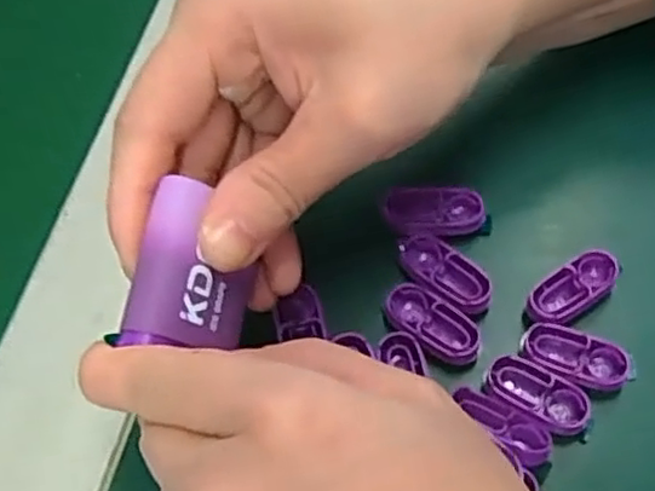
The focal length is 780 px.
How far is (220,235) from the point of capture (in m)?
0.20

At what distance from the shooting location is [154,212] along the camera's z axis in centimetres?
20.6

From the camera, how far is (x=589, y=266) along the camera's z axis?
0.816ft

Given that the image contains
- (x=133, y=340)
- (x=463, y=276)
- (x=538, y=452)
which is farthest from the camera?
(x=463, y=276)

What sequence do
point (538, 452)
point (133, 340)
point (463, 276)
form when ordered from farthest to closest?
point (463, 276), point (538, 452), point (133, 340)

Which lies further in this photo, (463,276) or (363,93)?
(463,276)

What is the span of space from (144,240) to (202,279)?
17 millimetres

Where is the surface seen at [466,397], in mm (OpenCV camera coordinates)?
(43, 47, 233)

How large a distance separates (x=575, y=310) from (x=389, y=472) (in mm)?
118

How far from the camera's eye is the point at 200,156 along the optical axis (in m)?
0.22

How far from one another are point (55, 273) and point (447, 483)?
17.4cm

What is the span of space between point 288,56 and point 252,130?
0.04 m

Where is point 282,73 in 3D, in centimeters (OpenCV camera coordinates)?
(-1.1, -4.3, 20.8)

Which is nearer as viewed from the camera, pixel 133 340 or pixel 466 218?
pixel 133 340

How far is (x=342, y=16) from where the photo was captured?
19.7 cm

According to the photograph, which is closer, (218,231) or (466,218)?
(218,231)

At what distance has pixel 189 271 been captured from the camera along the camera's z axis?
0.20 meters

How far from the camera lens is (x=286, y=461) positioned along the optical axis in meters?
0.15

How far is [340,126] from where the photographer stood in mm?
199

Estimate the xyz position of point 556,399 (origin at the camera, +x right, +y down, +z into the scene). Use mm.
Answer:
(70, 47, 229)

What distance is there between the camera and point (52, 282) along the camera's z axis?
0.28 m
